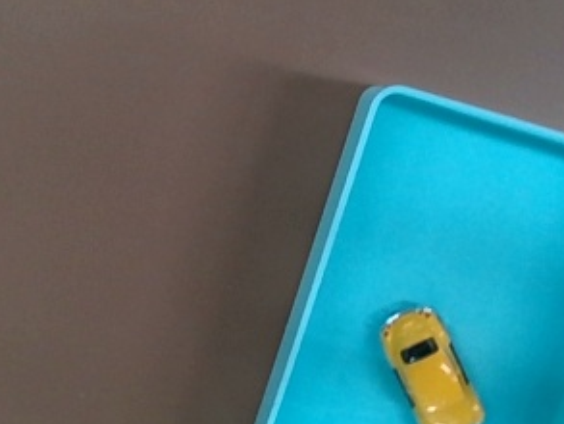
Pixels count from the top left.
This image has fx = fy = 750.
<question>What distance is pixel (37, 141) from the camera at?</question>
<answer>0.509 metres.</answer>
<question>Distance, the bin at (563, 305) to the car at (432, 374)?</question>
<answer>Looks like 0.115 metres.</answer>
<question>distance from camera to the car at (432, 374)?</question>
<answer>Roughly 0.530 metres.</answer>
